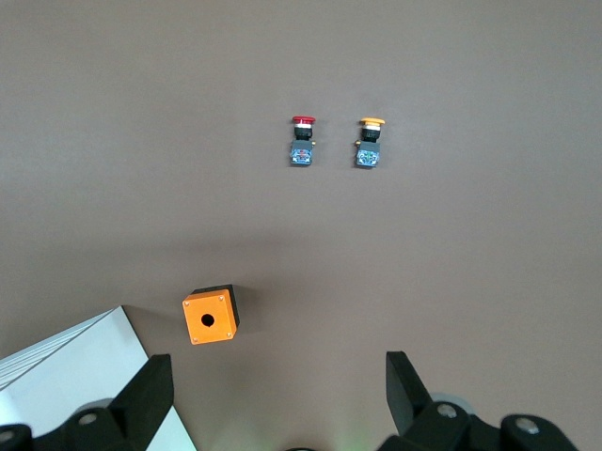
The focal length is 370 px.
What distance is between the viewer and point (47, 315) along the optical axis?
0.670 metres

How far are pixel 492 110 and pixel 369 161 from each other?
0.225 metres

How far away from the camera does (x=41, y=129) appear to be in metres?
0.623

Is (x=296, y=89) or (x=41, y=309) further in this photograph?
(x=41, y=309)

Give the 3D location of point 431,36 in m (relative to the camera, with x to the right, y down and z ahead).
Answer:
(0.208, -0.310, 0.586)

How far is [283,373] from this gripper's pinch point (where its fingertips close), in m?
0.556

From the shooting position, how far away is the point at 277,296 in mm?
655

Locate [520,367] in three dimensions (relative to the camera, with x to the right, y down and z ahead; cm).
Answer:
(40.0, 26.0, 66.4)

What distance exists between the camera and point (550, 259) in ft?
2.079

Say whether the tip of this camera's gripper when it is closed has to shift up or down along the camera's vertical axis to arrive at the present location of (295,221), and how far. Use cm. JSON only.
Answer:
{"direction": "up", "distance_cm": 7.0}

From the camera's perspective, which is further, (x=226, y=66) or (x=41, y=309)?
(x=41, y=309)

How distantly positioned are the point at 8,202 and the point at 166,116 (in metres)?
0.326

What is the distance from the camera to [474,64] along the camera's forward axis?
1.937 ft

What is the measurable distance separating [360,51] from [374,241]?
31.9cm

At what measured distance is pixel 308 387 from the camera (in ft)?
2.227

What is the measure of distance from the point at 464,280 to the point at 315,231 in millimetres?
278

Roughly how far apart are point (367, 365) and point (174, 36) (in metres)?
0.664

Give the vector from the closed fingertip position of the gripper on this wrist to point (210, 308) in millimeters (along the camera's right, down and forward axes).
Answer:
(-142, 74, 433)

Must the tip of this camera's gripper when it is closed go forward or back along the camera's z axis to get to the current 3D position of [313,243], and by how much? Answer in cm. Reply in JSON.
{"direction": "forward", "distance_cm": 47.7}

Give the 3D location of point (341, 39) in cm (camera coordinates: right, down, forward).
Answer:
(6.3, -30.5, 59.0)

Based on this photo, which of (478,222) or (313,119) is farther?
(478,222)

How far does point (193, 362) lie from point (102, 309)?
0.194 m

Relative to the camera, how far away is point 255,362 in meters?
0.674

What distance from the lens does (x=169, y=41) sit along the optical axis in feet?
1.959

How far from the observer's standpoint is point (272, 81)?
0.602 m
